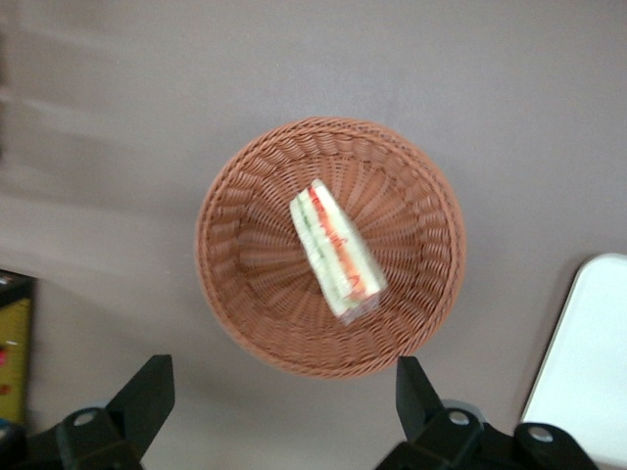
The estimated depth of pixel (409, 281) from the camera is forty-five centimetres.
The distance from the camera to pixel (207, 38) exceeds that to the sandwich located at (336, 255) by six centimetres.
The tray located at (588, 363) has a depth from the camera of forty-eight centimetres.
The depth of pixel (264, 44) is forty-two centimetres.
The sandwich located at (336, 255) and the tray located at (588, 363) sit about thirty-seven centimetres from each other.
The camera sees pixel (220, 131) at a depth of forty-four centimetres.
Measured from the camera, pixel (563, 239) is forty-five centimetres away.
